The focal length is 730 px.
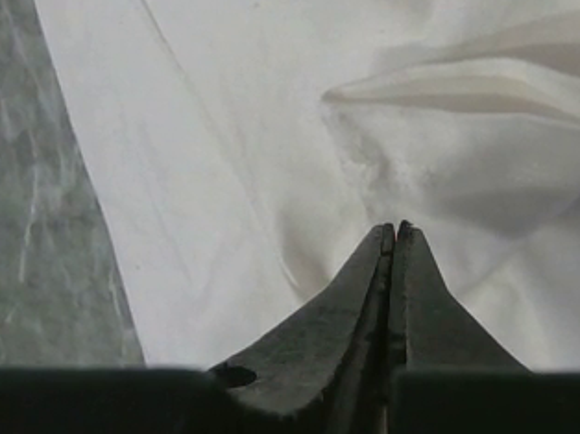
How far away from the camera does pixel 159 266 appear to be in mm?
262

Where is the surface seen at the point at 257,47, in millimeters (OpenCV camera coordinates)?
(-8, -41, 177)

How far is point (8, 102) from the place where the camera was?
0.319m

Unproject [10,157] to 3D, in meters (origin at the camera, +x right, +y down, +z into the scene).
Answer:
(-0.120, -0.027, 0.340)

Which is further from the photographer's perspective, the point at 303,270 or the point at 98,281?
the point at 98,281

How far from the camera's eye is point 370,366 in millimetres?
83

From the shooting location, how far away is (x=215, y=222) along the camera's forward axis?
0.227 m

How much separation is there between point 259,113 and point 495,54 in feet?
0.227

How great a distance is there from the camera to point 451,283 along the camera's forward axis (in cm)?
16.7

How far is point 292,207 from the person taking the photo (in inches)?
7.44

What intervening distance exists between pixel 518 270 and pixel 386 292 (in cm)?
6.1

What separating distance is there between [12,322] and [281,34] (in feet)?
0.973

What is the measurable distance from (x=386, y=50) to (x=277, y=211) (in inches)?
2.27

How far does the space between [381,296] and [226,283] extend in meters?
0.132

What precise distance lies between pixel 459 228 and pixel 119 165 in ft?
0.459

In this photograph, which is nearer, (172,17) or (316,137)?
(316,137)

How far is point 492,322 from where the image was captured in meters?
0.169

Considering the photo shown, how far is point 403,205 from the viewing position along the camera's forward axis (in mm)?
154

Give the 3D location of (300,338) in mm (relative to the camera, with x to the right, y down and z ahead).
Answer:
(2, 15, 91)

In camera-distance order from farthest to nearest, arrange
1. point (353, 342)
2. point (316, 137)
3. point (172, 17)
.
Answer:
point (172, 17)
point (316, 137)
point (353, 342)

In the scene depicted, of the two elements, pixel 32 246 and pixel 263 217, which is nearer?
pixel 263 217

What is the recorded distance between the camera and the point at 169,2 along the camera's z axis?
0.197m

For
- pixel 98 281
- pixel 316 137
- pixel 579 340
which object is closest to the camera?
pixel 579 340
